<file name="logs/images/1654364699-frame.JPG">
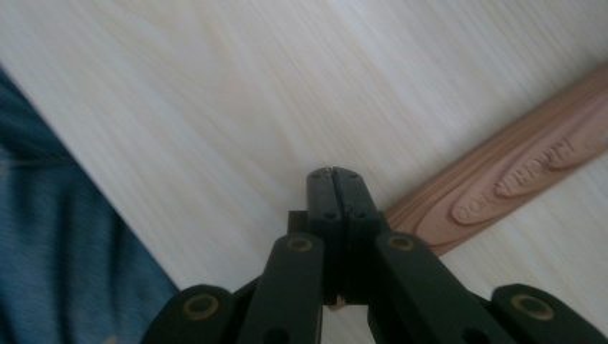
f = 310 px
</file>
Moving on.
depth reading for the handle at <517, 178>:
117 millimeters.
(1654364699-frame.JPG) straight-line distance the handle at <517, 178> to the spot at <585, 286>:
66 millimeters.
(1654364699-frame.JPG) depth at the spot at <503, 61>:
124 millimeters.
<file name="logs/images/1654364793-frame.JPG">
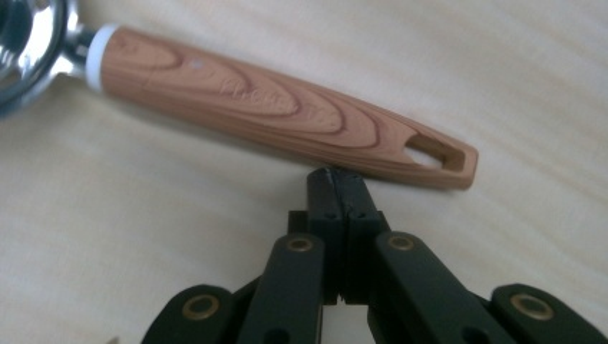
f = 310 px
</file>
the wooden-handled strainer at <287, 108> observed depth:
112 millimeters.
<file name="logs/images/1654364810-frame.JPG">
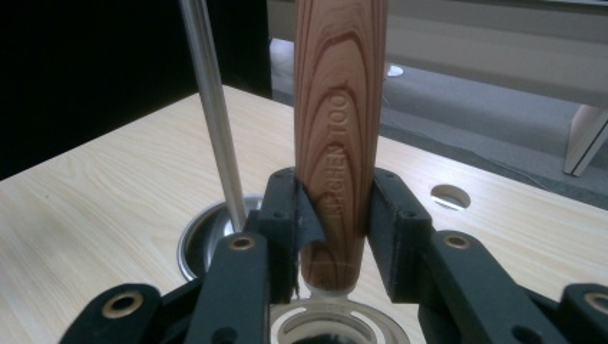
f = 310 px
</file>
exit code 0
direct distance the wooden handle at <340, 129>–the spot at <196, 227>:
318 millimeters.
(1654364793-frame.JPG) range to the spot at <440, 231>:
133 millimeters.
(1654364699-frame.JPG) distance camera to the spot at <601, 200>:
130 millimeters.
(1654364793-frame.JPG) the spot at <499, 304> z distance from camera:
55 millimeters.
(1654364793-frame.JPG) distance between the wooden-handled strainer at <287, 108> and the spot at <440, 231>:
83 millimeters.
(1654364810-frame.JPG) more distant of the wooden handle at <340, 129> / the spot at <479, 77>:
The spot at <479, 77>.
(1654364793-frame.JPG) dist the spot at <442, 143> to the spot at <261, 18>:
86 millimeters.
